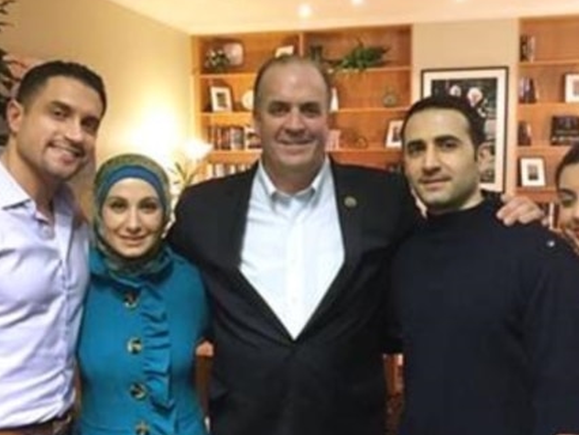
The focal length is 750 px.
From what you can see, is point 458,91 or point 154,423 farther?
point 458,91

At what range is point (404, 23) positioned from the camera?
609 cm

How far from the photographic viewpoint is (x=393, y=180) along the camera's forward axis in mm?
1794

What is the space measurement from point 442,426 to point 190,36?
5.55 m

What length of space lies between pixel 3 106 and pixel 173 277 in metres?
1.09

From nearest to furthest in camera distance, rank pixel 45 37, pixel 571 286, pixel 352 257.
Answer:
pixel 571 286 → pixel 352 257 → pixel 45 37

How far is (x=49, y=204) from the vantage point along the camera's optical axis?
5.20ft

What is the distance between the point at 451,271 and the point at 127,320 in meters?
0.69

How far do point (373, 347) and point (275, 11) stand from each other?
4.55 meters

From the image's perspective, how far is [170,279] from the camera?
1646 mm

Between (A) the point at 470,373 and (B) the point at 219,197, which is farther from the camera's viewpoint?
(B) the point at 219,197

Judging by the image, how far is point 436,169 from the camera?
4.95ft

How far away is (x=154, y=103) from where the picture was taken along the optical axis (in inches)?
229

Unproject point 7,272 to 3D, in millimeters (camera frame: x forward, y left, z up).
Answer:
(1423, 533, -104)

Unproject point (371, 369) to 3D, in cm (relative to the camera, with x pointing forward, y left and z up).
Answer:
(171, -19, -35)

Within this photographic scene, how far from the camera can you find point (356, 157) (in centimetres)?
635

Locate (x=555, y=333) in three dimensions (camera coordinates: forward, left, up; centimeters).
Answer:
(136, -49, -21)

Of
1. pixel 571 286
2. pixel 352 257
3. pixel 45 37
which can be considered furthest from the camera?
pixel 45 37

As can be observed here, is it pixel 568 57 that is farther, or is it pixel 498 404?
pixel 568 57

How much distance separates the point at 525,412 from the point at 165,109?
4.95 m

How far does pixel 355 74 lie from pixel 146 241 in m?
4.91

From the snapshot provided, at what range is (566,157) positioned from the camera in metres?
1.59

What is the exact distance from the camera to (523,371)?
1.42 m
